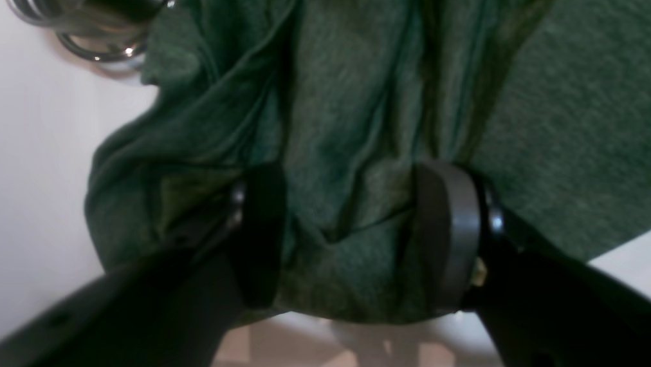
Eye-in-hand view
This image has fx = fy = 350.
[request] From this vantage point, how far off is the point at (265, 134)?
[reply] The point at (265, 134) has a depth from the camera of 4.8 in.
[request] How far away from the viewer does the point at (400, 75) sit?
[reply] The distance from the camera to the point at (400, 75) is 4.3 in.
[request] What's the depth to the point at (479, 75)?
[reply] The distance between the lens and the point at (479, 75) is 4.0 in.
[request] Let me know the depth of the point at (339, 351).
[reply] Measured from the camera, the point at (339, 351) is 5.4 in away.
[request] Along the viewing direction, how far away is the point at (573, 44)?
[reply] Looking through the camera, the point at (573, 44) is about 3.4 in away.
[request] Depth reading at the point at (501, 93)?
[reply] The camera is separated from the point at (501, 93) by 3.7 in.
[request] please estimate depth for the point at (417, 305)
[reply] In camera coordinates, the point at (417, 305) has a depth of 4.1 in.
